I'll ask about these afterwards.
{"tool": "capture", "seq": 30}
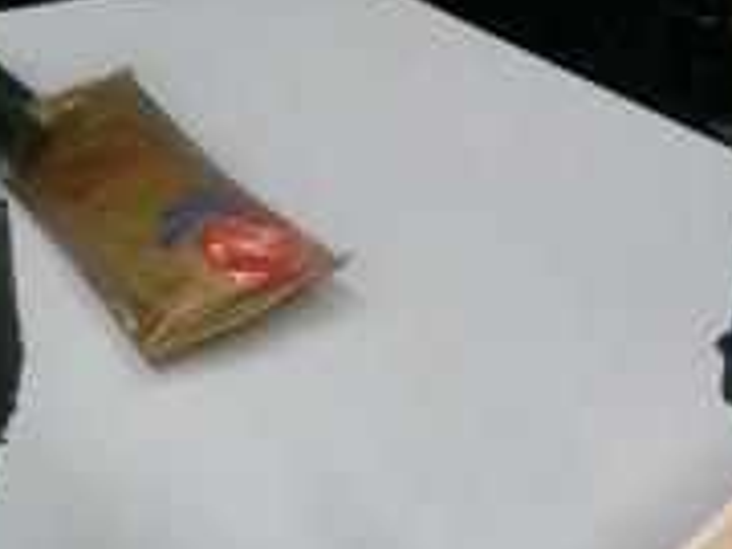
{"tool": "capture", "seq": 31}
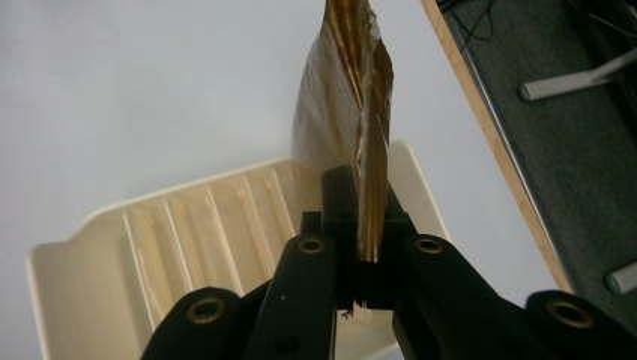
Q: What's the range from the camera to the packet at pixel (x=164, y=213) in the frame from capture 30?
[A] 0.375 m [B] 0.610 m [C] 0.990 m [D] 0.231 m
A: [A] 0.375 m
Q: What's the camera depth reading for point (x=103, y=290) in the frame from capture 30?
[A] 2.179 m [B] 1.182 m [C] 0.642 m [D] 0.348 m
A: [D] 0.348 m
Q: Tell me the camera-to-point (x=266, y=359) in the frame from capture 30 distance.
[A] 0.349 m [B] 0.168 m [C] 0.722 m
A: [A] 0.349 m
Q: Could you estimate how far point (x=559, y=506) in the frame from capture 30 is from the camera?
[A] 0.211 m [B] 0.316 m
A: [B] 0.316 m
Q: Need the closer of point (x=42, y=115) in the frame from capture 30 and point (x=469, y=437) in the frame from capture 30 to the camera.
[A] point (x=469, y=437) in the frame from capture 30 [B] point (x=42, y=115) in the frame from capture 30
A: [A] point (x=469, y=437) in the frame from capture 30
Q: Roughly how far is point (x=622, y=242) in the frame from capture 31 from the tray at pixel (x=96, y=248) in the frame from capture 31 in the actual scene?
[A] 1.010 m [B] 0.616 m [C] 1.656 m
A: [C] 1.656 m
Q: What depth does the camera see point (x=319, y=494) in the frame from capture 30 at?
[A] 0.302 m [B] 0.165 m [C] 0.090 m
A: [A] 0.302 m
